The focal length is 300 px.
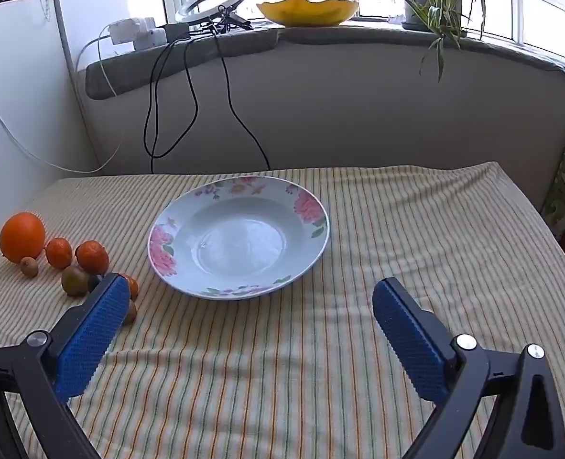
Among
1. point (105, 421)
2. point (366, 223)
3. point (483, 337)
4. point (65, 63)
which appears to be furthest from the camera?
point (65, 63)

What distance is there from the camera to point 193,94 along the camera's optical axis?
0.440 meters

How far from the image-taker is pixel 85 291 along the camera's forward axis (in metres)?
0.250

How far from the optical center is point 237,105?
0.487 m

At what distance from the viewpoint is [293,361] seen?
0.660 feet

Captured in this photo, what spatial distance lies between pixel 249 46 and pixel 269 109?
12.0cm

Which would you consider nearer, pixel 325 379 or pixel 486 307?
pixel 325 379

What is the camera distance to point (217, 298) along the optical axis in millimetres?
216

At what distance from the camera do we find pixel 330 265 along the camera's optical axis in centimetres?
27.8

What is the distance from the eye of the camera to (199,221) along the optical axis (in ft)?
1.047

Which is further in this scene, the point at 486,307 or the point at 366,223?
the point at 366,223

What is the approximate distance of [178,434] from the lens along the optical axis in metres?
0.157

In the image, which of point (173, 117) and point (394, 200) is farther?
point (173, 117)

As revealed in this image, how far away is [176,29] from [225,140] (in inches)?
10.45

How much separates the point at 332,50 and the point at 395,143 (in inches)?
8.25

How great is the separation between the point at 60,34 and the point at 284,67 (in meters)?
0.497

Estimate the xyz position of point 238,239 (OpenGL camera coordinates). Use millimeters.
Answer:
(-46, -11, -305)

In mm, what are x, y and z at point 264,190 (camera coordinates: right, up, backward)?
(-21, 45, -337)

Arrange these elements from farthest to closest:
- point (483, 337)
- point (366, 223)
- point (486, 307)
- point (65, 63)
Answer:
point (65, 63) → point (366, 223) → point (486, 307) → point (483, 337)

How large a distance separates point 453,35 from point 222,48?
0.371 m

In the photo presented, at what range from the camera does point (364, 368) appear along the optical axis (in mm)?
193

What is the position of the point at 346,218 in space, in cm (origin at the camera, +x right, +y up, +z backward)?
(7.3, 1.2, -32.7)

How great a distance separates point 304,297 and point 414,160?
1.378 feet
